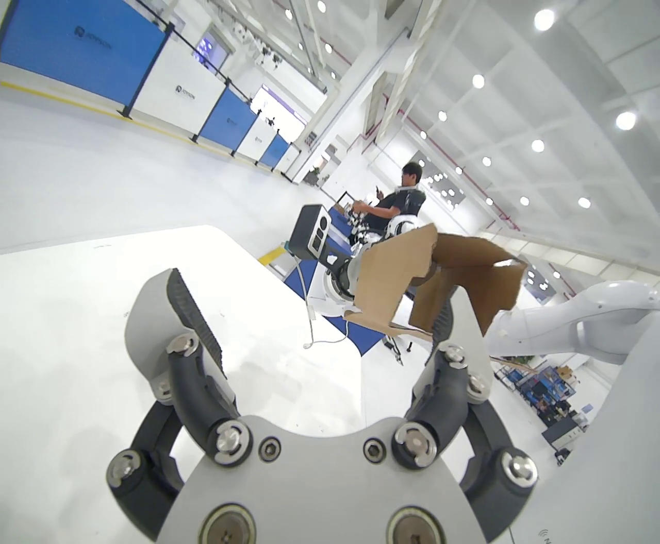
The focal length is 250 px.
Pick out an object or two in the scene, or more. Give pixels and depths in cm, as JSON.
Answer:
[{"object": "carton", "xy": [391, 281], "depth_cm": 21.3}]

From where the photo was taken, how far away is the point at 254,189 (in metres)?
4.301

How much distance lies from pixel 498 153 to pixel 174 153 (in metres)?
5.986

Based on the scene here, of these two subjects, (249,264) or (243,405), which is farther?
(249,264)

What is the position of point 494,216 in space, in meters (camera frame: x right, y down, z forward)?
(4.696, -1.685, 6.535)

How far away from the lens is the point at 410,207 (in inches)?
93.95

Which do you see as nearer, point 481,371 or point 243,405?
point 481,371

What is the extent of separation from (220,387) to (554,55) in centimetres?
466.1

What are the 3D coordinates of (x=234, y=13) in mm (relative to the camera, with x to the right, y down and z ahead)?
(-1778, -5452, 4649)

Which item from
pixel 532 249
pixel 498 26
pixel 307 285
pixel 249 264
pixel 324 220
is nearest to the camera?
pixel 324 220

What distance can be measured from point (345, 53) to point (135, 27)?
16.316ft

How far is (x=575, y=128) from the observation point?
3131 millimetres

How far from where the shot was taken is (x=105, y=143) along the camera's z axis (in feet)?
6.661

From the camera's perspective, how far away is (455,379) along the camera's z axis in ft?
0.256

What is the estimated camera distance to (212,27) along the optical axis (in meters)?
4.564

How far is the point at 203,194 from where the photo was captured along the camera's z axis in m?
2.698

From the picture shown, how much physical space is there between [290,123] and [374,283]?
6.993 m

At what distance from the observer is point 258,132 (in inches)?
196.36
